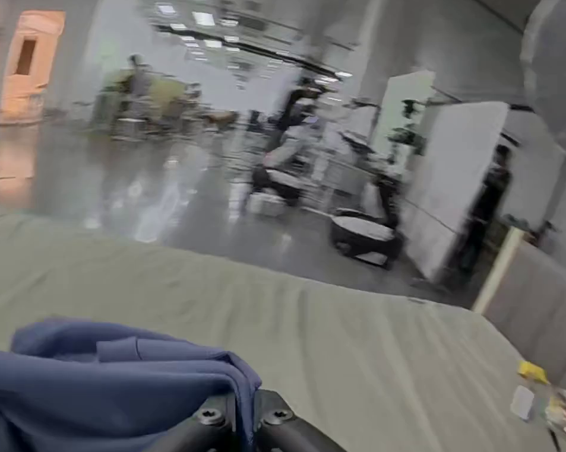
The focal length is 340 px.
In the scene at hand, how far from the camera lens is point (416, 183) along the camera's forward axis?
12.175 ft

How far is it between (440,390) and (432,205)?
9.541ft

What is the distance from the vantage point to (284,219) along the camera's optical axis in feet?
12.419

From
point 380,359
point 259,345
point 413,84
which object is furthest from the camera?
point 413,84

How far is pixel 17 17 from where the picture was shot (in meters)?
4.493

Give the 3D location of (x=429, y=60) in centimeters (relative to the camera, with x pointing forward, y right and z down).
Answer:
(556.2, 279.0, -311.2)

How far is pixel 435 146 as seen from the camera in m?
3.501

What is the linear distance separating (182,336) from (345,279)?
6.872 ft

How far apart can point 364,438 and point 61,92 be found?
23.648 ft

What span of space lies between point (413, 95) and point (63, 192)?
13.050 ft

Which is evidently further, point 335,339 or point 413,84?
point 413,84

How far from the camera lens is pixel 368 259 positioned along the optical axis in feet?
9.738

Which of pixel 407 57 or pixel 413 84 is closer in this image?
pixel 413 84

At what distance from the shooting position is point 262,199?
3.465m

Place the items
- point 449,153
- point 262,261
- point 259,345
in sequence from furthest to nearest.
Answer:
point 449,153 > point 262,261 > point 259,345

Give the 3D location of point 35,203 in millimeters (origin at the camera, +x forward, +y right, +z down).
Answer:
(2116, -1869, -205)

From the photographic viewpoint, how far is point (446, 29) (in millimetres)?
5331

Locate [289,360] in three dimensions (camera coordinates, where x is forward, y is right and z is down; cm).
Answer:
(61.2, 1.6, 25.7)

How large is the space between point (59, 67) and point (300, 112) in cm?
500.3

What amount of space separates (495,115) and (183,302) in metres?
2.969

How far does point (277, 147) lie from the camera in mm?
4188

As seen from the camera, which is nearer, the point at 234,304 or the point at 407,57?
the point at 234,304

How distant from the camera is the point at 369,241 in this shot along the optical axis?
288.4 centimetres
